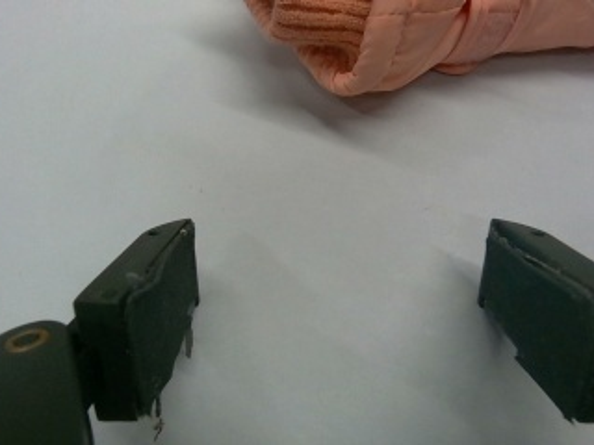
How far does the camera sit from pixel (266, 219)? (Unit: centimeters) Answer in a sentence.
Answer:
From the lens, pixel (266, 219) is about 12 cm away.
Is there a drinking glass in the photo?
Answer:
No, there is no drinking glass in view.
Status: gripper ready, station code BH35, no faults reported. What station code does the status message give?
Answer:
The station code is BH35.
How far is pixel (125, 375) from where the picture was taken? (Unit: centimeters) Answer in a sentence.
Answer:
The range from the camera to pixel (125, 375) is 6 cm.
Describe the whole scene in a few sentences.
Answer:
A plain, pale surface fills most of the view, with two dark gripper fingers reaching in from the lower left and right. At the top, a peach-orange fabric item lies on the surface, with a fuzzy, ribbed orange part showing at one end. Nothing is held between the fingers.
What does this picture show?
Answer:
It shows a dark two-fingered gripper open over a pale surface, with a peach-coloured, rolled or folded fabric item lying beyond it.
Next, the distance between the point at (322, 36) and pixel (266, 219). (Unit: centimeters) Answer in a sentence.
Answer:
In the real scene, the point at (322, 36) and pixel (266, 219) are separated by 6 cm, point to point.
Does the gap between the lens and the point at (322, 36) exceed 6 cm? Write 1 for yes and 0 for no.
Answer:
1
